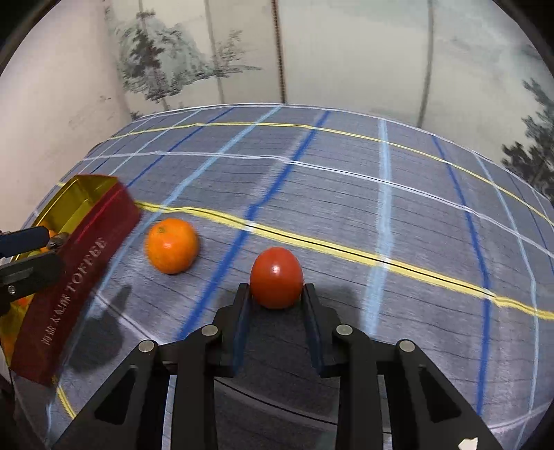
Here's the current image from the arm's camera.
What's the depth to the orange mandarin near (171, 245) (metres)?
0.128 m.
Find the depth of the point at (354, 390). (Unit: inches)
1.8 in.
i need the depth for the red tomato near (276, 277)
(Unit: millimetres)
102 mm.
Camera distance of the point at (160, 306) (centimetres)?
12.8 cm.
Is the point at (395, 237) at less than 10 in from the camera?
Yes.
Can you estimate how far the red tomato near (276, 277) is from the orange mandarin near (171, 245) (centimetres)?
7.4 cm.
